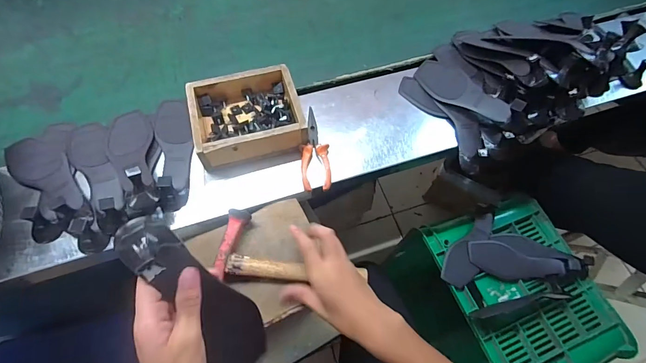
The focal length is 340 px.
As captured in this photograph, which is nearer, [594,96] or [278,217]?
[278,217]

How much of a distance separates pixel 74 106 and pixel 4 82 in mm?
181

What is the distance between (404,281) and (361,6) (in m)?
0.857

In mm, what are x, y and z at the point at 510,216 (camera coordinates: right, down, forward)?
(440, 81, 797)

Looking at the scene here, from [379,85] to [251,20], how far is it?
0.327m

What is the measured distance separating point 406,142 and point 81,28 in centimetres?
74.4

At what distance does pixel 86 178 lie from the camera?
22.15 inches

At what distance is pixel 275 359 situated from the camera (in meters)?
0.570

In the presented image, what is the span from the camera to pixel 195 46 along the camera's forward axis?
2.336ft

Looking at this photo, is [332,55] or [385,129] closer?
[385,129]

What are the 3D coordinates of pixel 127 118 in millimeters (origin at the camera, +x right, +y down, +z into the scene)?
(-356, -115, 625)

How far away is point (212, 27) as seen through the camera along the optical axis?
2.417 feet

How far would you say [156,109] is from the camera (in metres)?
0.635

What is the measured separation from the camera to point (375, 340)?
0.407m

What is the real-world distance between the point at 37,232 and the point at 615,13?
1281 mm

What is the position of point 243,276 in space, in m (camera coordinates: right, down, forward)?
(-0.107, 0.127, 0.462)

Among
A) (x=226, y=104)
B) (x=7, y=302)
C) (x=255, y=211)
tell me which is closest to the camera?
(x=255, y=211)

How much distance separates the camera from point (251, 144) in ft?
1.858

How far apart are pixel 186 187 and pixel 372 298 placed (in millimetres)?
346

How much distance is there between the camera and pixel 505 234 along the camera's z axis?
776 millimetres

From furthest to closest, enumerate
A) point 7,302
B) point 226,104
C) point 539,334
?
point 7,302, point 539,334, point 226,104

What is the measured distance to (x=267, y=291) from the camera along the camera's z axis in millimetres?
466
